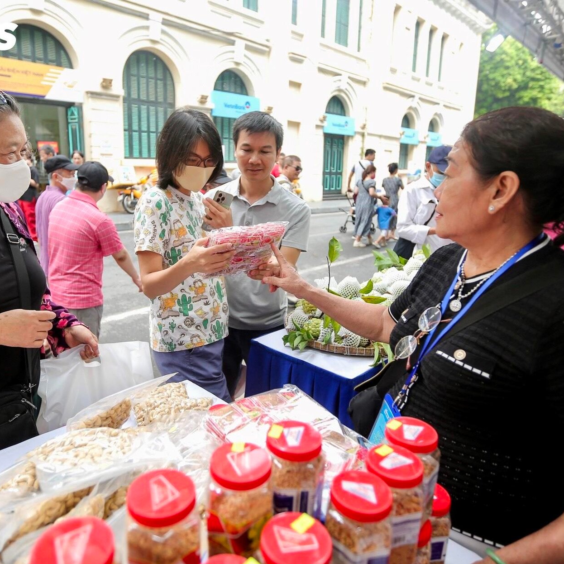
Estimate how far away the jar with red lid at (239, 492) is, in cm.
76.0
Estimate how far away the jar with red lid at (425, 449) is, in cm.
91.2
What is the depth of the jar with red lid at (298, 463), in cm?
81.2
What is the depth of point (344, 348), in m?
2.582
